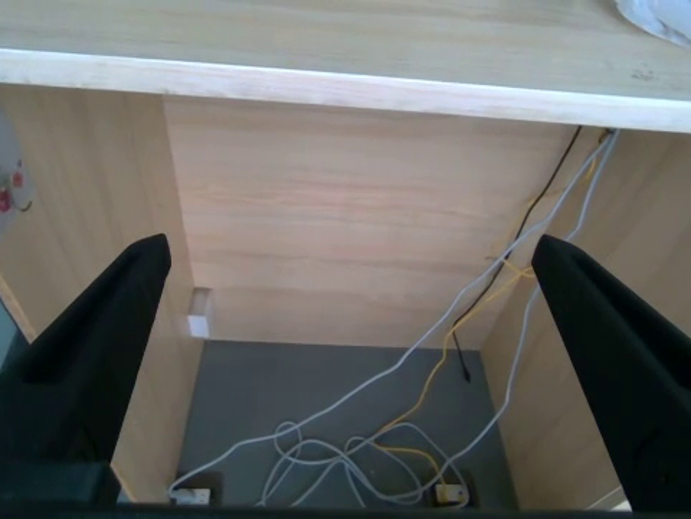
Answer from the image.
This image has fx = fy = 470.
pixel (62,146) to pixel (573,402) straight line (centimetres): 88.7
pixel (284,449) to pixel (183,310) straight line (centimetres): 37.8
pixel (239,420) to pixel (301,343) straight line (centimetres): 24.4
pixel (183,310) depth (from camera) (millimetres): 970
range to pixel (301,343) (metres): 1.235
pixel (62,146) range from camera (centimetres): 46.6
